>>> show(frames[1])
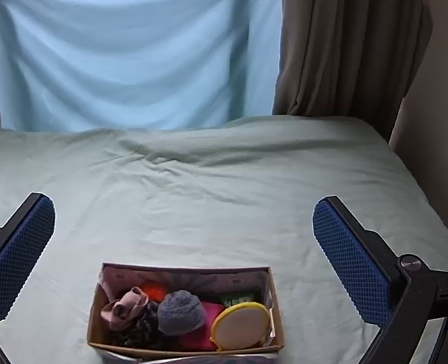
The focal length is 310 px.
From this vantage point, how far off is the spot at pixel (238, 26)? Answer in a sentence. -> Its depth is about 39.4 inches.
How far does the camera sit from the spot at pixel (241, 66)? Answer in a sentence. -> The depth is 43.8 inches.
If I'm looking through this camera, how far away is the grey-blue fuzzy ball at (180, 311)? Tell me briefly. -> Roughly 19.0 inches.
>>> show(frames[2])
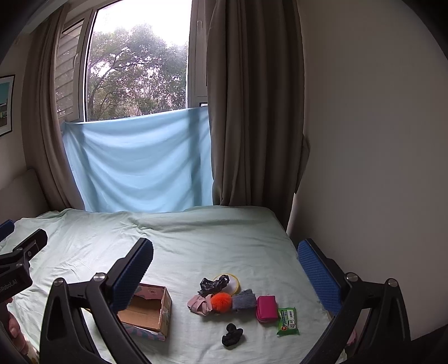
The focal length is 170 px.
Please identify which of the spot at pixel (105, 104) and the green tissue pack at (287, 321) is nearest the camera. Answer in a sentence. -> That would be the green tissue pack at (287, 321).
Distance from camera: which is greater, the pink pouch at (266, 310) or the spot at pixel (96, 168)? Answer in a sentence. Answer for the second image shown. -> The spot at pixel (96, 168) is deeper.
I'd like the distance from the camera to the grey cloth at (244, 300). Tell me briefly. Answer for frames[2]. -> Somewhere near 18.3 inches.
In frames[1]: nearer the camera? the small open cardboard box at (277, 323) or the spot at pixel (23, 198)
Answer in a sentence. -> The small open cardboard box at (277, 323) sits closer.
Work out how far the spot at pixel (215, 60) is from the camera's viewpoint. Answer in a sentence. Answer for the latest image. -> It's 26.6 inches away.
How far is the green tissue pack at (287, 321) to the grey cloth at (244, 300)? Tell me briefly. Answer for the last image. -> approx 6.4 inches
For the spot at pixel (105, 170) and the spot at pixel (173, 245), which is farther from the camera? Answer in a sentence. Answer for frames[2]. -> The spot at pixel (105, 170) is further away.
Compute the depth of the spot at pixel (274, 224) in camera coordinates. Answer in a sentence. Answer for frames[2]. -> It's about 34.2 inches away.
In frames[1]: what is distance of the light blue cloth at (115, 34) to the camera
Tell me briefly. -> Approximately 36.4 inches.
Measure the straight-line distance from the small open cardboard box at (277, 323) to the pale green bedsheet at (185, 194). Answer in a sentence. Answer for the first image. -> That's roughly 17.2 inches.
